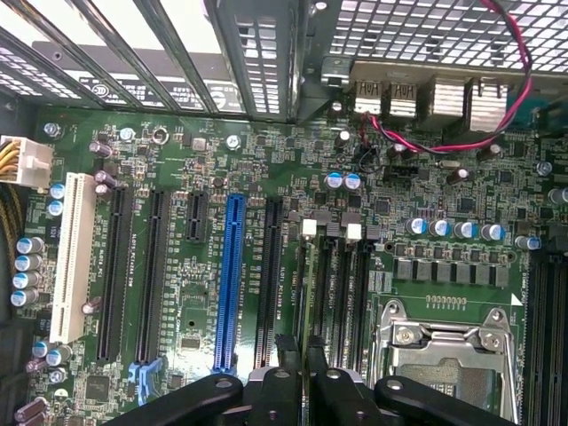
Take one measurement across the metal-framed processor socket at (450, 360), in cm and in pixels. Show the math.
Actual size: about 7.3 cm
Endpoints: (378, 355), (516, 365)
Size in pixels = sqrt((516 - 378)^2 + (365 - 355)^2) = 138 px
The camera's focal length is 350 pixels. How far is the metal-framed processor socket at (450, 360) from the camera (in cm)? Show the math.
Distance from the camera = focal length * actual size / size in pixels = 350 * 7.3 / 138 = 18.5 cm
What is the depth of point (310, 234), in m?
0.171
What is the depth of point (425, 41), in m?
0.139
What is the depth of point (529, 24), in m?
0.123
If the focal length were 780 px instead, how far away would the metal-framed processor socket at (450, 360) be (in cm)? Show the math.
Distance from the camera = focal length * actual size / size in pixels = 780 * 7.3 / 138 = 41.3 cm
